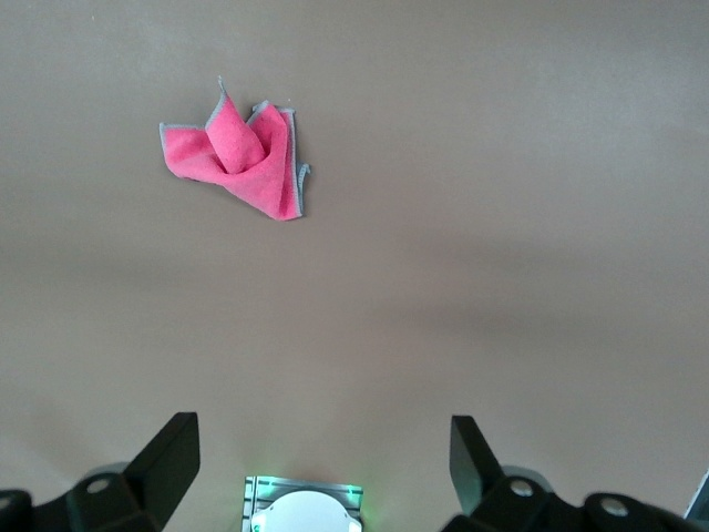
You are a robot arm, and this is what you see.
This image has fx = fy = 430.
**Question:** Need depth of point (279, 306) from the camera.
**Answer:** approximately 61.0 cm

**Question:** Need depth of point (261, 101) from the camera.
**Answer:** approximately 52.4 cm

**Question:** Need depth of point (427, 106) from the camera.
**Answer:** approximately 52.9 cm

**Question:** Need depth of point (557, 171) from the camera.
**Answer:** approximately 55.8 cm

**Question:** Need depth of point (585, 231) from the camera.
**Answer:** approximately 58.5 cm

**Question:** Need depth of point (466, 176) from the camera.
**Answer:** approximately 55.8 cm

